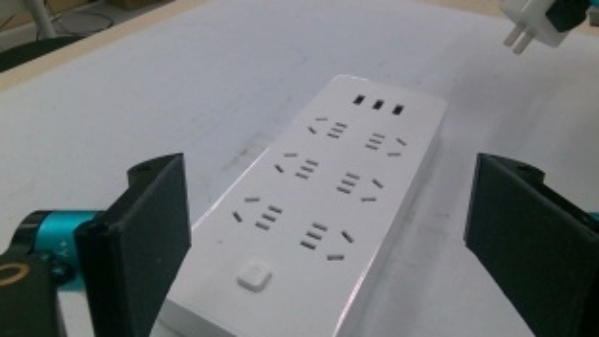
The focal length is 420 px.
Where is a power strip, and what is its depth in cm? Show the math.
Location: (295, 234)
Edge pixels: (233, 187), (382, 256)
Size in the image = sqrt((382 - 233)^2 + (256 - 187)^2) = 164 px
Actual size: about 8.6 cm
Distance from the camera = focal length * actual size / size in the image = 420 * 8.6 / 164 = 22.0 cm
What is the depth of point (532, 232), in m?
0.084
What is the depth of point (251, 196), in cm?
22.1
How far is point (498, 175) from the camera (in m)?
0.096
